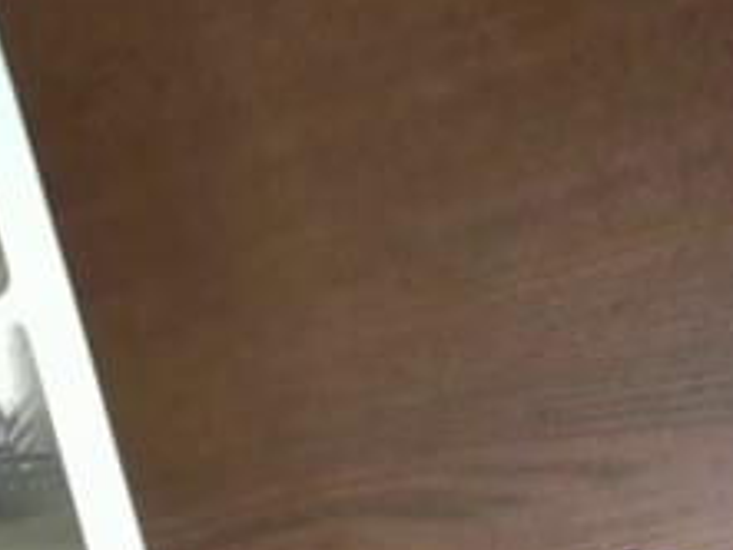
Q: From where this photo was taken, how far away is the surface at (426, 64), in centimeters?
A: 36.7
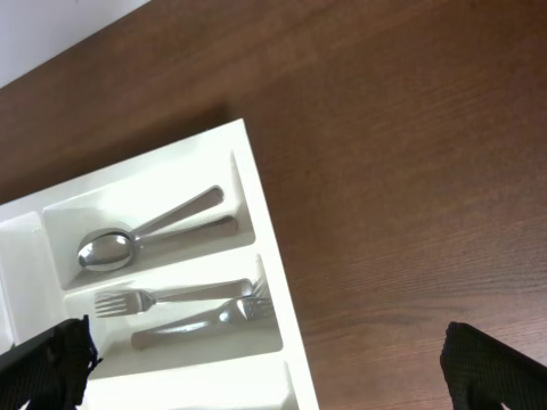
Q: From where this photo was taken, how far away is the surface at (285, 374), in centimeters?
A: 38.7
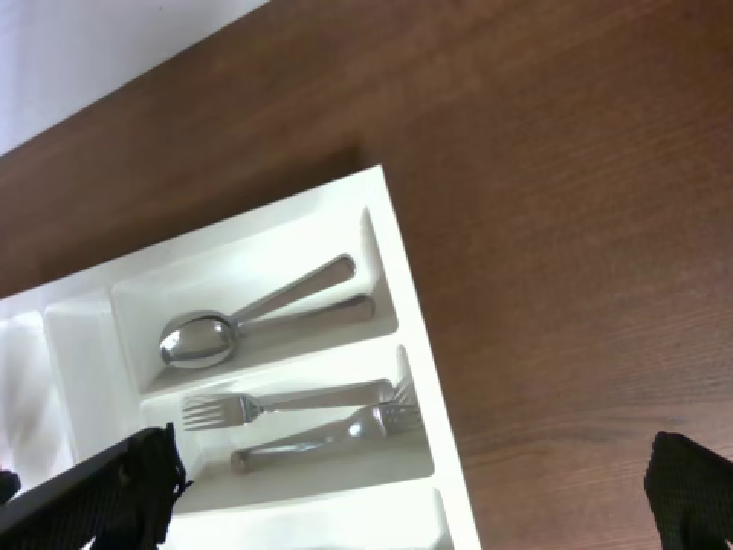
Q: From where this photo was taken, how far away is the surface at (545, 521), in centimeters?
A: 35.5
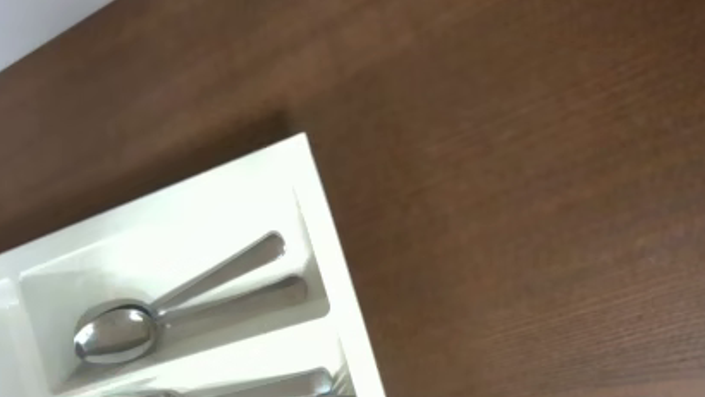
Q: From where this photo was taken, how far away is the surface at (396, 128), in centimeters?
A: 39.4
